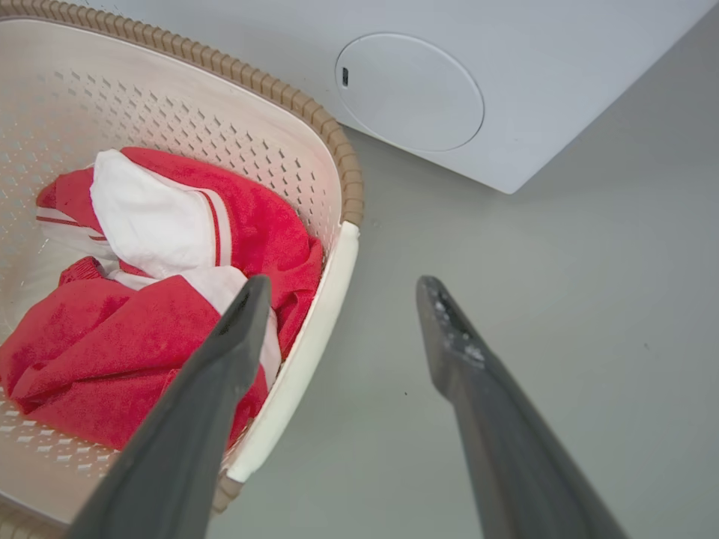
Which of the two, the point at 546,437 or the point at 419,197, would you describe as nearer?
the point at 546,437

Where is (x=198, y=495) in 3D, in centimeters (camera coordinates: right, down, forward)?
(-2.9, 4.0, 6.3)

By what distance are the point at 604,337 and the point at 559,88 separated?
0.919 feet

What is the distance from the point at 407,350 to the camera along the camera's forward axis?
359 millimetres

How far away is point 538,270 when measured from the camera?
0.404 metres

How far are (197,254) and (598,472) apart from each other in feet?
1.366

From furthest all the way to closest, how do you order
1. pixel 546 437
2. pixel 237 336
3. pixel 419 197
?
pixel 419 197
pixel 237 336
pixel 546 437

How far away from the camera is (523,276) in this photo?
0.399 metres

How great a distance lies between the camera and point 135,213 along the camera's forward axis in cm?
29.7

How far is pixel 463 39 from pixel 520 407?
22.6cm

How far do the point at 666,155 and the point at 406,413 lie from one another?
1.515 ft

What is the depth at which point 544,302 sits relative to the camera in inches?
15.51

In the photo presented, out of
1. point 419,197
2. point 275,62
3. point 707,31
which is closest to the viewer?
point 275,62

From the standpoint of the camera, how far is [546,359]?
376 millimetres

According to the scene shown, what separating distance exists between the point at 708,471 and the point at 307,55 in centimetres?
54.3

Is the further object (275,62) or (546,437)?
(275,62)

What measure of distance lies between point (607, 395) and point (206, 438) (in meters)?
0.422

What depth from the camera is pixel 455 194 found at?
41.5cm

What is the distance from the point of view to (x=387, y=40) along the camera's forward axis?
24.2 centimetres

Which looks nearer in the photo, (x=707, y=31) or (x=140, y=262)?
(x=140, y=262)

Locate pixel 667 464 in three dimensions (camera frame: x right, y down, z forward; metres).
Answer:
(0.301, 0.191, 0.362)

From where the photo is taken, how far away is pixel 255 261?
1.017 ft

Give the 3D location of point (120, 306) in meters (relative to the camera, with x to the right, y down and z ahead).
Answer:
(-0.178, 0.028, 0.260)
